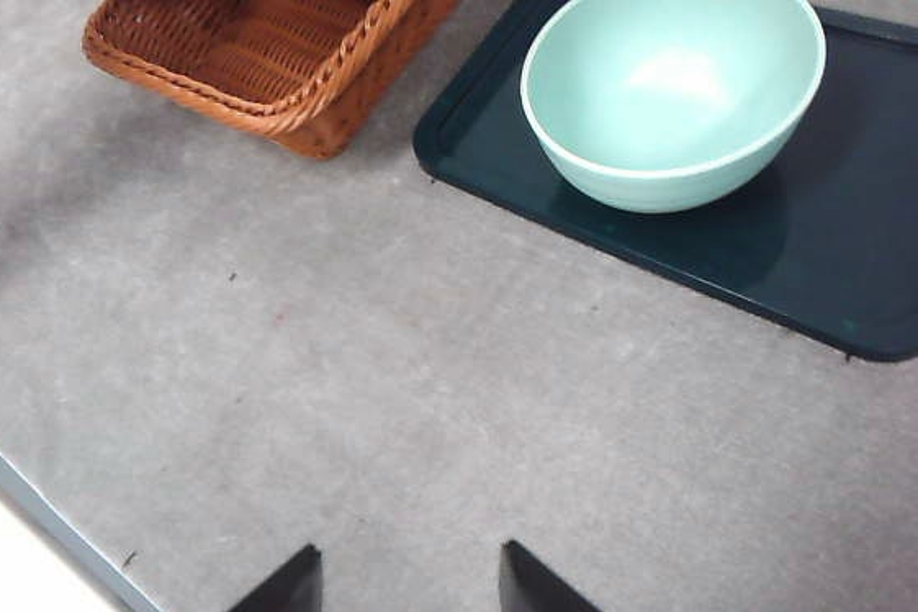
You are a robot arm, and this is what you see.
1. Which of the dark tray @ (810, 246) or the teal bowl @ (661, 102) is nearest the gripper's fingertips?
the dark tray
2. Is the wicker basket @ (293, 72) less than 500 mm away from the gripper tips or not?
yes
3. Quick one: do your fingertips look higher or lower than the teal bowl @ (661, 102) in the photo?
lower
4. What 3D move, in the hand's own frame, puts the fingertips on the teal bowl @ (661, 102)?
right 126 mm, up 73 mm and forward 290 mm
